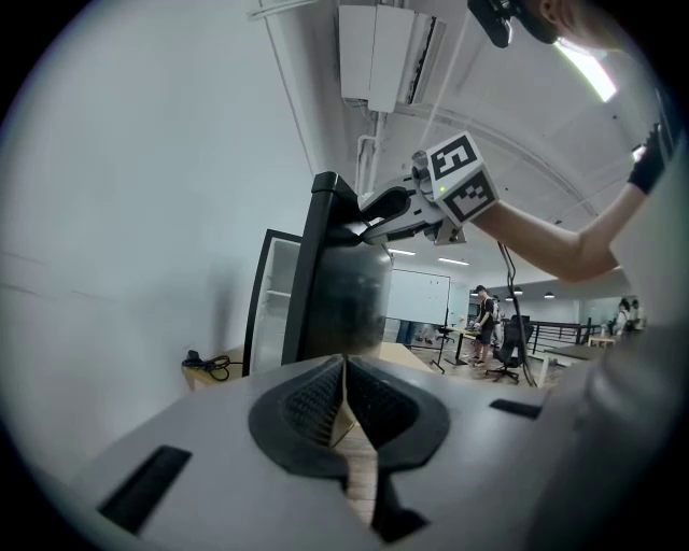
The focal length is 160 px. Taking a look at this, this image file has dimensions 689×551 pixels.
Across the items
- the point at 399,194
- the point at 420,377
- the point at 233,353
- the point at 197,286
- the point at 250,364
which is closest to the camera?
the point at 420,377

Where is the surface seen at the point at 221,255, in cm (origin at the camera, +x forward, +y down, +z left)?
(54.4, -7.9, 47.7)

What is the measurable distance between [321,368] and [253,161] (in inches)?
34.07

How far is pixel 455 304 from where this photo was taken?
16.436 ft

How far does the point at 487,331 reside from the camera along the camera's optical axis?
2799mm

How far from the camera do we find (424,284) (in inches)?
111.24

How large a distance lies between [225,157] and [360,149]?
1.77 metres

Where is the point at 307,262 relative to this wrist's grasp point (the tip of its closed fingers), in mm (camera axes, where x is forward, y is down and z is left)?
(52, -67, 45)

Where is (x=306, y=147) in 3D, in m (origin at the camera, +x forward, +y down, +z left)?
(1.089, -1.026, 0.301)

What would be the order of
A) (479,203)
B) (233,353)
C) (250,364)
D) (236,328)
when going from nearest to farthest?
1. (479,203)
2. (250,364)
3. (233,353)
4. (236,328)

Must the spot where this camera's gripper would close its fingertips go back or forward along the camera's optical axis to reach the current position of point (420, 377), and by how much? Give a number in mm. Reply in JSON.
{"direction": "back", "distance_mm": 40}

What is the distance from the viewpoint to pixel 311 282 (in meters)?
0.16

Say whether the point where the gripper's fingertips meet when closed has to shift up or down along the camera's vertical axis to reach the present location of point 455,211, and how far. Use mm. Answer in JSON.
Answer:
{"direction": "up", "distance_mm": 127}

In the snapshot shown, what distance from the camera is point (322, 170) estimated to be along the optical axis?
1796 millimetres

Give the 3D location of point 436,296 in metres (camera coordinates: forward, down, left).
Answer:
(2.764, 0.385, -1.715)

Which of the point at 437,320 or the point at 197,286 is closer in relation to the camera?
the point at 197,286

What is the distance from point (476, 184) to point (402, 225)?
0.337ft

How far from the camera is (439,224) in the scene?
0.603 ft

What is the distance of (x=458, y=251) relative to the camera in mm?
4773

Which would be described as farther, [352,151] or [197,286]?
[352,151]

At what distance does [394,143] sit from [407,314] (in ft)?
10.00

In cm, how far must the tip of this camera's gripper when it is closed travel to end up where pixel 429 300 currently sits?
310.9

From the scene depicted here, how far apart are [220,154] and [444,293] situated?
3.37 meters

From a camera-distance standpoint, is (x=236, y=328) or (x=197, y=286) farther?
(x=236, y=328)

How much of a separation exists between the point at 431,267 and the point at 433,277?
241.7 cm

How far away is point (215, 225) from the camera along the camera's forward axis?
1.606 feet

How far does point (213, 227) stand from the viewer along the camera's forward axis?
1.578 feet
